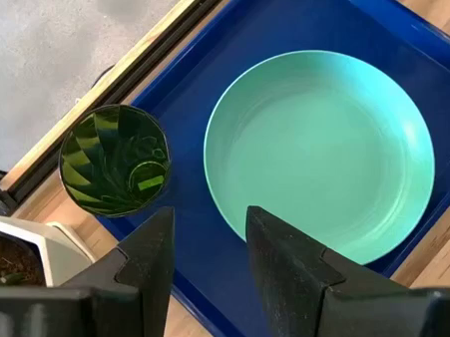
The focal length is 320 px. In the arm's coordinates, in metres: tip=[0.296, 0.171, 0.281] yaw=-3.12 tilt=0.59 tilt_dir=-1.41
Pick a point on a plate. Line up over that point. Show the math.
Plate: at (321, 155)
Where the gripper would land: (218, 238)
Error right in the picture ≈ 0.131 m
Error up in the picture ≈ 0.099 m
Picture right, in the arm's axes = (cos(yaw), sin(yaw)) = (cos(-3.12), sin(-3.12)) = (-1.000, -0.022)
Picture up, in the arm's axes = (-sin(yaw), cos(yaw)) = (0.022, -1.000)
Move = error right · picture right + error up · picture up = 0.131 · (-1.000, -0.022) + 0.099 · (0.022, -1.000) = (-0.129, -0.102) m
Goal = tip + move = (0.296, 0.171) + (-0.129, -0.102) = (0.167, 0.069) m
Distance to move = √((-0.129)² + (-0.102)²) = 0.164 m
Lined up before the move (within 0.02 m)? 0.164 ≥ 0.02, so no
